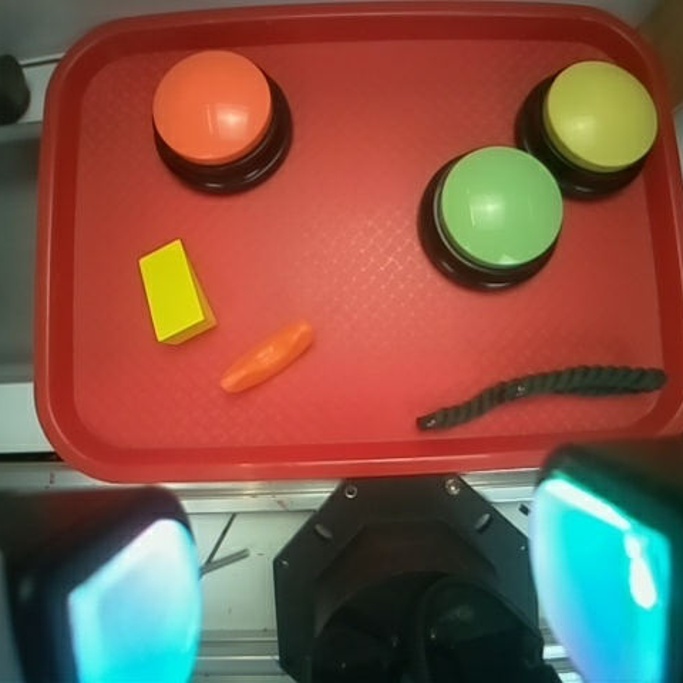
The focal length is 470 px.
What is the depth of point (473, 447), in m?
0.28
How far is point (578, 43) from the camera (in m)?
0.31
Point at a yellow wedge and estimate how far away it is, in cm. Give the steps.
Position in the image: (174, 290)
Edges: (152, 252), (190, 338)
Apparent span = sqrt((190 - 152)**2 + (338 - 252)**2) = 94 px
Physical span ~ 6.0 cm
Distance = focal length * physical span / apparent span = 470 * 6.0 / 94 = 30.0 cm
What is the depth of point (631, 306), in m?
0.30
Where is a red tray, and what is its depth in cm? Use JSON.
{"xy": [364, 157], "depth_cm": 30.1}
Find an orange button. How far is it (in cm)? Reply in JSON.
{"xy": [215, 113], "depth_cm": 26.7}
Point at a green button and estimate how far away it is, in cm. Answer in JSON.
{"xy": [500, 212], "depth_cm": 26.5}
